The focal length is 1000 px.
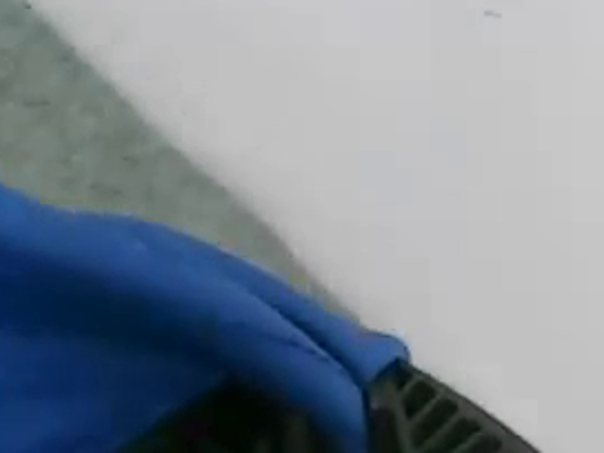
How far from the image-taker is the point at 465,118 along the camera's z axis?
0.34 m

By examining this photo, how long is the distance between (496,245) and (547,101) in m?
0.06

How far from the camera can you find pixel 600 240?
0.35 m

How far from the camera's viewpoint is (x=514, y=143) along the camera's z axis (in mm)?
344

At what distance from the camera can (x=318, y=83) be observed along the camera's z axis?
13.77 inches

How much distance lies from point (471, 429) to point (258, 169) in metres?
0.26

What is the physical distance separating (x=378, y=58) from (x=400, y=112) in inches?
0.83

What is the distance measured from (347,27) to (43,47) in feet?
0.32

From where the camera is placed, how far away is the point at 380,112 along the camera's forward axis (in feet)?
1.15

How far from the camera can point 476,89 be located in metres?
0.34

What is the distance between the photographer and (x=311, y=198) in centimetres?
36.8

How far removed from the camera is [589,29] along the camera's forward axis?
31.4 cm

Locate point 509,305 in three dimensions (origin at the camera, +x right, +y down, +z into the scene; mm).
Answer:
(78, 30, 372)

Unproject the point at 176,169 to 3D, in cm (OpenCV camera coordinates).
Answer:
(-4.3, -2.0, 35.4)

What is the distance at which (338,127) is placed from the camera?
0.36m

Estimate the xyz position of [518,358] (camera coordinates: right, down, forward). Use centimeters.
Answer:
(8.3, 5.1, 37.9)

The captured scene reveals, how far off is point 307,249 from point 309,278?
0.01 metres
